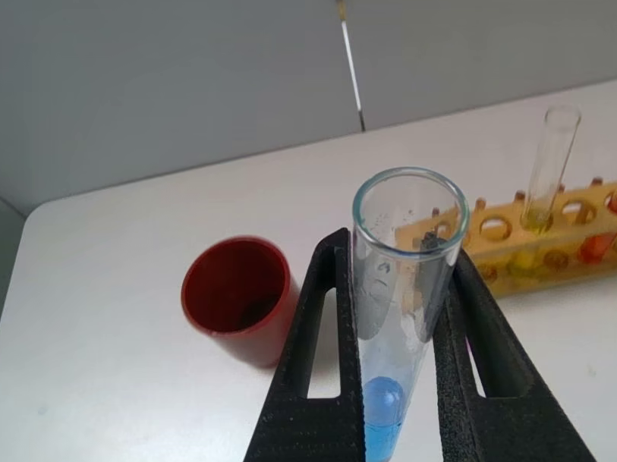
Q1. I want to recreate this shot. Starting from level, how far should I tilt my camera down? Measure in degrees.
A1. 54

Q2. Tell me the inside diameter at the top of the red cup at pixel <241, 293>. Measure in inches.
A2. 3.0

